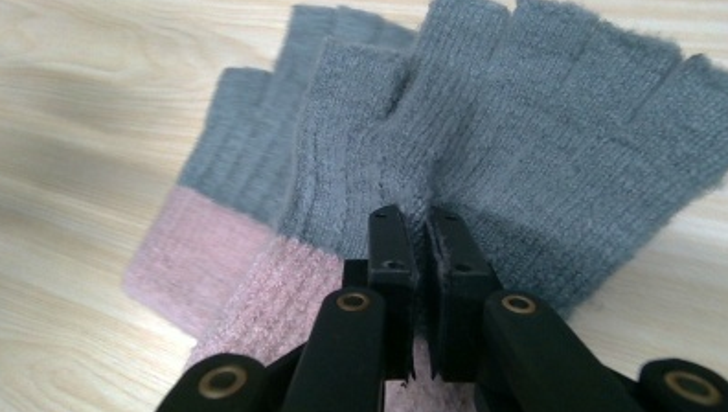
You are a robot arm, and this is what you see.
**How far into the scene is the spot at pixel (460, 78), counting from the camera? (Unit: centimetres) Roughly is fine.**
11

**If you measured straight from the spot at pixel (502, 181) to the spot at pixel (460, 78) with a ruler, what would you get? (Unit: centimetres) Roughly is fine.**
3

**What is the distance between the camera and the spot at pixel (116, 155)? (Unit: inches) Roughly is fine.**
9

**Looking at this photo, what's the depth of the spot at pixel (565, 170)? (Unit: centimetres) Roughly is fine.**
10

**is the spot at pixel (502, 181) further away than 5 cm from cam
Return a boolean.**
True

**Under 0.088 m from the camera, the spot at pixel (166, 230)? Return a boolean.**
False

